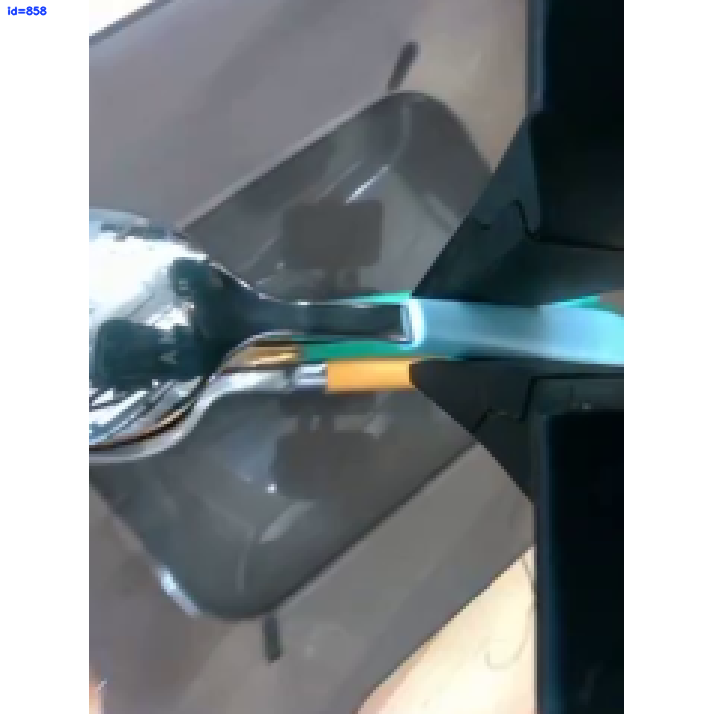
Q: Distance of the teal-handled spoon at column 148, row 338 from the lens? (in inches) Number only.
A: 3.2
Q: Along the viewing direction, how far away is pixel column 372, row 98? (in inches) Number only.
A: 6.8
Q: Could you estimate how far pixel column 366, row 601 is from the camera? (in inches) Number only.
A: 6.8
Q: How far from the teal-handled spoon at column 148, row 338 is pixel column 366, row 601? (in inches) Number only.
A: 5.3
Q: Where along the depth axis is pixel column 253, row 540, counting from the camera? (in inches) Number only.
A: 6.4
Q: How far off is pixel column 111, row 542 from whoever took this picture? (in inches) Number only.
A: 6.1
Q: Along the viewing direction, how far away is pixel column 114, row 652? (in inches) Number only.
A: 6.0
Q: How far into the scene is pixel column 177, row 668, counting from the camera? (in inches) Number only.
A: 6.2
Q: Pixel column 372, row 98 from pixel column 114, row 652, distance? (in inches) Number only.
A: 8.1
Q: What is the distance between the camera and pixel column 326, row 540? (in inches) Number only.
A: 6.7
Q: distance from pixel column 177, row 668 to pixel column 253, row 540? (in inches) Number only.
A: 1.9
